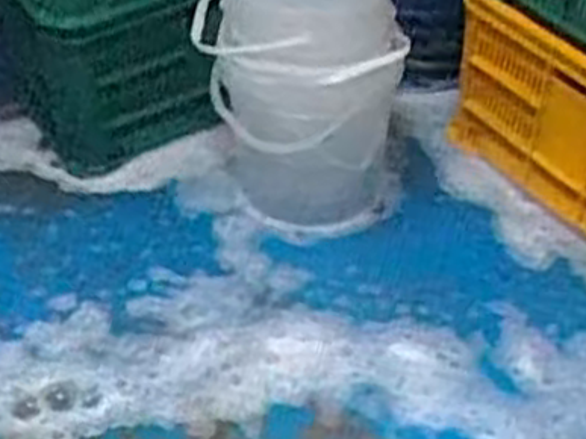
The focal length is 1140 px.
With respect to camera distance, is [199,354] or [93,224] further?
[93,224]

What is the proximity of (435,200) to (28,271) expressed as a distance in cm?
64.8

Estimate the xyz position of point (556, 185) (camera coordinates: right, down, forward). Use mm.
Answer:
(400, -52, 1732)

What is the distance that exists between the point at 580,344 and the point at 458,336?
0.17m

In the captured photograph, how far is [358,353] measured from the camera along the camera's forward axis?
1569 mm

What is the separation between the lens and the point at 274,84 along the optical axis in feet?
5.10

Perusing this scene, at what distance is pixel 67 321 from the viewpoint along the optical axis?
1.59 m

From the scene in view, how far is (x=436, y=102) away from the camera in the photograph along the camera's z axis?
1.94m

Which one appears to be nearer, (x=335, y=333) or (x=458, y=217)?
(x=335, y=333)

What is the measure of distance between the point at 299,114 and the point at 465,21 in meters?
0.35

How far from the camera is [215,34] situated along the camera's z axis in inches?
62.76

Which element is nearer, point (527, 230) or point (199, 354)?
point (199, 354)

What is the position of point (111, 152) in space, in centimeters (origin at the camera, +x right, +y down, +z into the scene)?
(-29.9, -11.1, 186.5)

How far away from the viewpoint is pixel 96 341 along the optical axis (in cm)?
157.3

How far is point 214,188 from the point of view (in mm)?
1749

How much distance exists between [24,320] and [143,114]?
15.81 inches

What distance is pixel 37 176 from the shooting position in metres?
1.83

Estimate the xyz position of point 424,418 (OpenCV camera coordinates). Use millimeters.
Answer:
(173, 262, 1498)

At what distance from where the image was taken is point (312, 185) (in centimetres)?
170.7

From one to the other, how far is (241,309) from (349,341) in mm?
159

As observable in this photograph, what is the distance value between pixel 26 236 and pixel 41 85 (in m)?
0.25
